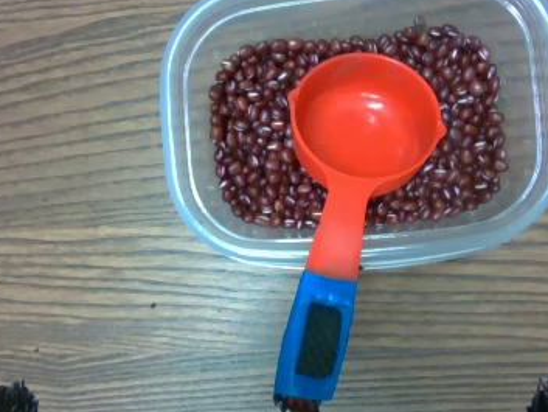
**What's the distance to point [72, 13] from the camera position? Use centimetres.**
29.6 centimetres.

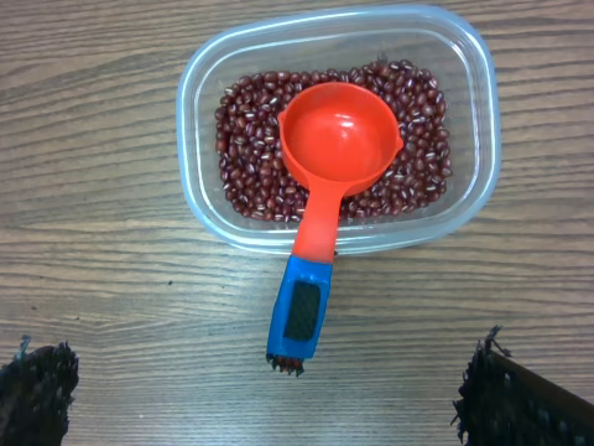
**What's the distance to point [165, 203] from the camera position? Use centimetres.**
28.0 centimetres.

